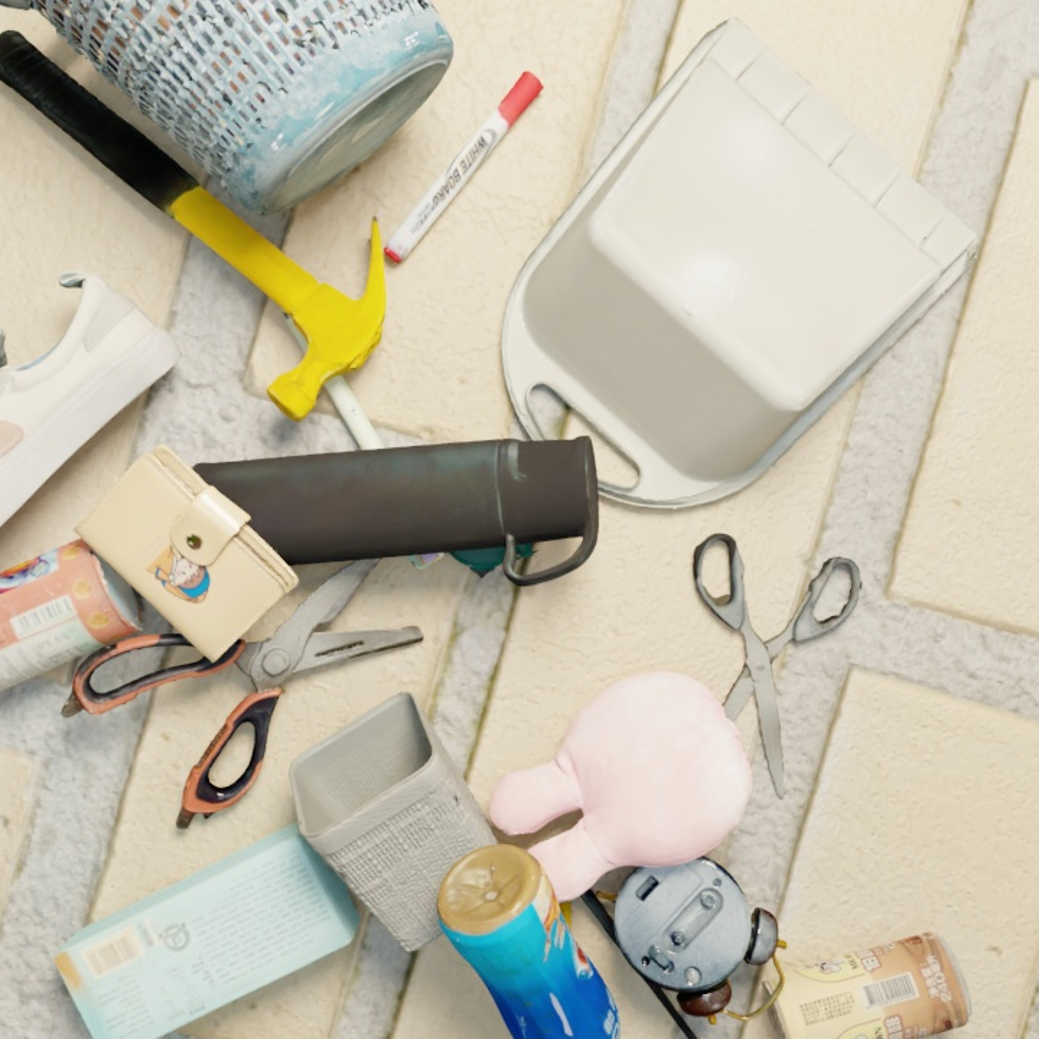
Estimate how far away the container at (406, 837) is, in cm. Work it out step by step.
Opposite edges: (314, 746), (439, 937)
True span parallel to the image plane ≈ 13.7 cm
Apparent span = √((439 - 314)² + (937 - 746)²) = 228 px
Focal length ≈ 1320 px
Distance = focal length × true span / apparent span = 1320 × 13.7 / 228 = 79.3 cm
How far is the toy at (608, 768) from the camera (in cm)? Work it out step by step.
Opposite edges: (543, 871), (724, 710)
True span parallel to the image plane ≈ 14.8 cm
Apparent span = √((724 - 543)² + (871 - 710)²) = 242 px
Distance = focal length × true span / apparent span = 1320 × 14.8 / 242 = 80.7 cm
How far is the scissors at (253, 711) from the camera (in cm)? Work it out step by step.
Opposite edges: (180, 827), (408, 627)
True span parallel to the image plane ≈ 18.9 cm
Apparent span = √((408 - 180)² + (827 - 627)²) = 303 px
Distance = focal length × true span / apparent span = 1320 × 18.9 / 303 = 82.3 cm
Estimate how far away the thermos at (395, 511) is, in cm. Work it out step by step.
Opposite edges: (195, 470), (595, 460)
True span parallel to the image plane ≈ 23.8 cm
Apparent span = √((595 - 195)² + (470 - 460)²) = 400 px
Distance = focal length × true span / apparent span = 1320 × 23.8 / 400 = 78.5 cm
